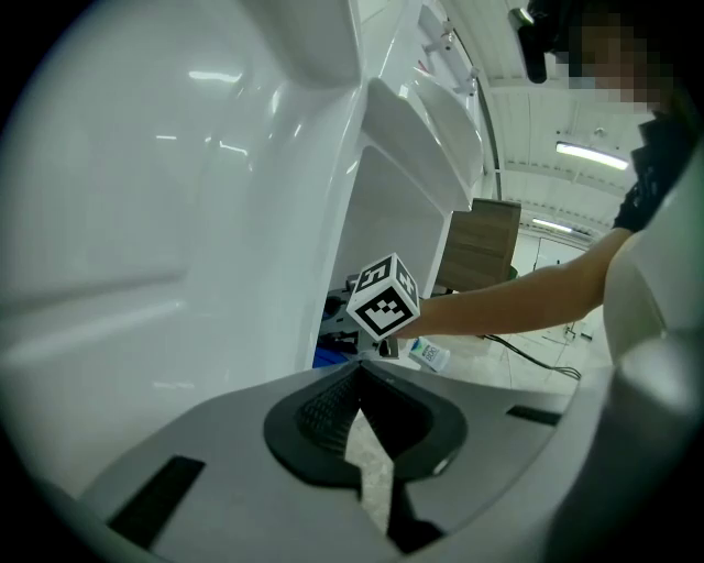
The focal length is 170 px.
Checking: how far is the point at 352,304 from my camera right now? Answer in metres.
0.182 m.
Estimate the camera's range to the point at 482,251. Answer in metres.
0.760 m.
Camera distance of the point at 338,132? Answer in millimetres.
85 mm.
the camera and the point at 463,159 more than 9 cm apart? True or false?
True.
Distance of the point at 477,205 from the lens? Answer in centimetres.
77.8 cm.
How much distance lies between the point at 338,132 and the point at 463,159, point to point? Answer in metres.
0.205 m.
